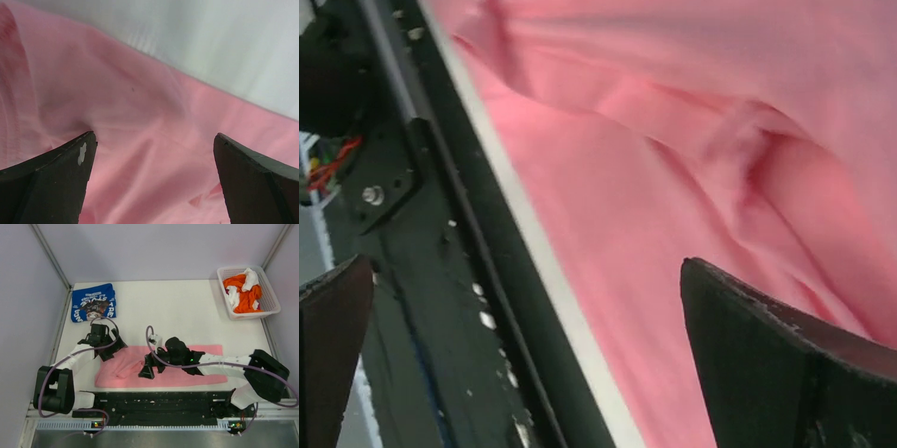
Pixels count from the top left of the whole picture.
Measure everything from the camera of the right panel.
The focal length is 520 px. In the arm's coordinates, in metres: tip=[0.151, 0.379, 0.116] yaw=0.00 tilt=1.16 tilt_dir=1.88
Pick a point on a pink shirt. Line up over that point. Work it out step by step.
Pink shirt: at (772, 91)
Going straight down, the gripper lands at: (659, 281)
Gap right in the picture ≈ 0.055 m
Gap up in the picture ≈ 0.075 m
Picture right, in the arm's axes = (cos(yaw), sin(yaw)) = (cos(0.00), sin(0.00)) = (1.000, 0.000)
Picture up, in the arm's axes = (-sin(yaw), cos(yaw)) = (0.000, 1.000)
Move = gap right × picture right + gap up × picture up = 0.055 × (1.000, 0.000) + 0.075 × (0.000, 1.000) = (0.055, 0.075) m
Target = tip + move = (0.151, 0.379) + (0.055, 0.075) = (0.206, 0.454) m
Length of the move = √(0.055² + 0.075²) = 0.093 m
Lined up to begin with (within 0.02 m)? 0.093 ≥ 0.02, so no
